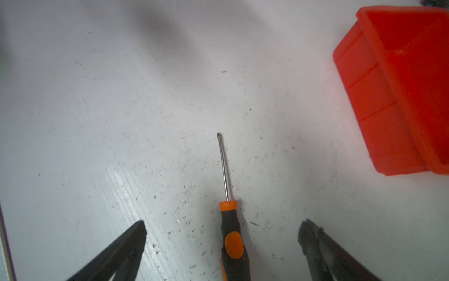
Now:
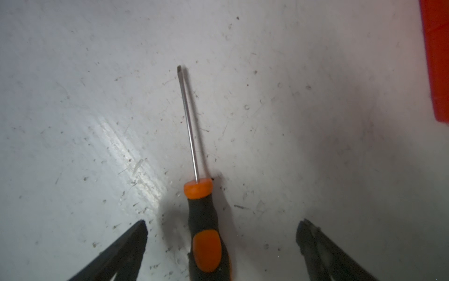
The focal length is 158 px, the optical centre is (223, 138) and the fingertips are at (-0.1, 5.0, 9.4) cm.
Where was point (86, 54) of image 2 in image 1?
[167, 124]
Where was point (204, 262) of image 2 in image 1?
[233, 252]
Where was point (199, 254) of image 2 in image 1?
[230, 247]
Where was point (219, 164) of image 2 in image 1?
[240, 192]
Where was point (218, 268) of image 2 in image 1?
[242, 257]
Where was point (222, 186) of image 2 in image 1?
[241, 208]
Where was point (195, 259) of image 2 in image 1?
[226, 251]
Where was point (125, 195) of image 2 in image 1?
[178, 210]
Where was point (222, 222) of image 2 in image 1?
[242, 234]
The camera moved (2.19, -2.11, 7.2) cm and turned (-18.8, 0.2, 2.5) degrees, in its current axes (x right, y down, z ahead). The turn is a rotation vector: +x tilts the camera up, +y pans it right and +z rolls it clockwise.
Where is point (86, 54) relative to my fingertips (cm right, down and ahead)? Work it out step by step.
Same point in image 1: (167, 124)
Lens distortion: small
Without the rotation = (167, 124) rotated by (18.8, -0.2, -2.5) degrees = (160, 71)
Disparity in x = 160 - 86 = 74 px
Pixels from centre = 160 - 223 = -63 px
Depth = (focal length × move right - pixels from centre × move ahead) / disparity = (158 × 2.19 - (-63) × 7.2) / 74 = (346.02 - (-453.6)) / 74 = 799.62 / 74 = 10.8 cm
Right of the camera ≈ -9.4 cm
Down from the camera ≈ -5.4 cm
Offset = (right, down, depth) - fingertips = (-9.4, -5.4, 10.8) - (-0.1, 5.0, 9.4) = (-9.3, -10.4, 1.4) cm
Would the fingertips close on that exact spot? no
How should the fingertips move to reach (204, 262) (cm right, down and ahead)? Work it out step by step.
Same point in image 1: (233, 252)
Lens distortion: small
Without the rotation = (233, 252) rotated by (18.8, -0.2, -2.5) degrees = (234, 186)
Disparity in y = 186 - 262 = -76 px
Pixels from centre = 186 - 138 = 48 px
Depth = (focal length × move down - pixels from centre × move ahead) / disparity = (158 × (-2.11) - 48 × 7.2) / (-76) = (-333.38 - 345.6) / (-76) = -678.98 / (-76) = 8.9 cm
Right of the camera ≈ -1.1 cm
Down from the camera ≈ 6.6 cm
Offset = (right, down, depth) - fingertips = (-1.1, 6.6, 8.9) - (-0.1, 5.0, 9.4) = (-1.0, 1.6, -0.5) cm
Would the fingertips close on that exact spot? maybe
